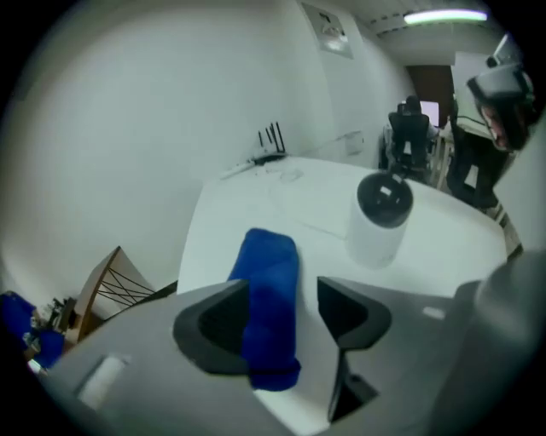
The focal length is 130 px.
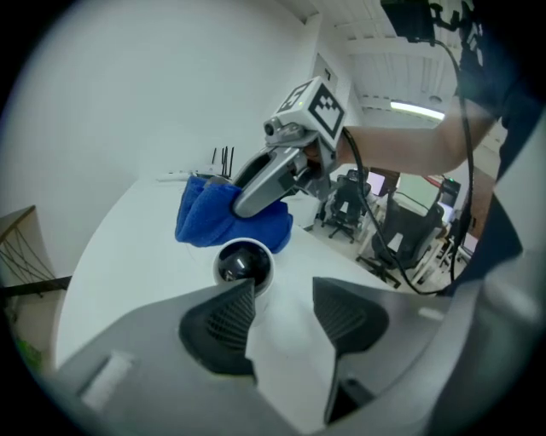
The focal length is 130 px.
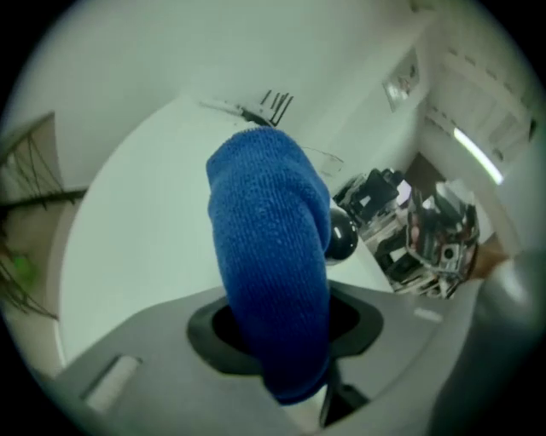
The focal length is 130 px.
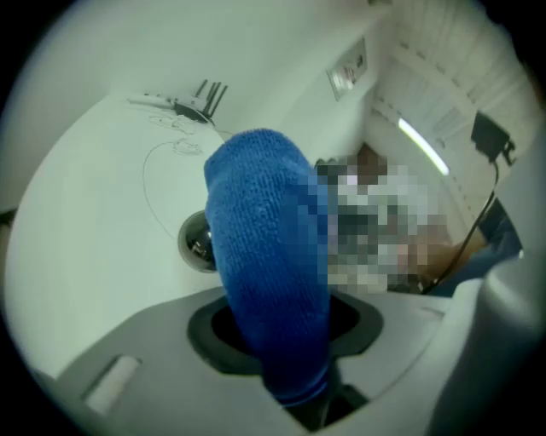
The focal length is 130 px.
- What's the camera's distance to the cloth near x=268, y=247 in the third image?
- Approximately 2.1 inches
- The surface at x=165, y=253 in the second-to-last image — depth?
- Approximately 4.6 inches
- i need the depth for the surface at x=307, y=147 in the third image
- Approximately 42.6 inches
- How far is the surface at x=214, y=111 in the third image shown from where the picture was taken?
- Approximately 18.7 inches
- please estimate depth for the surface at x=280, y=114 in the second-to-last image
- Approximately 24.5 inches
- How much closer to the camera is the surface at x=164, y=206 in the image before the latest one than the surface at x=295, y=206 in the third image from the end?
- 51.6 inches
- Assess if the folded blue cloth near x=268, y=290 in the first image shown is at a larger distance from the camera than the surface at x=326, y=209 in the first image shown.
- No
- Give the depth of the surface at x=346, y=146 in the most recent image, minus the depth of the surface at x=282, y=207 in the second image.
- 101.1 inches
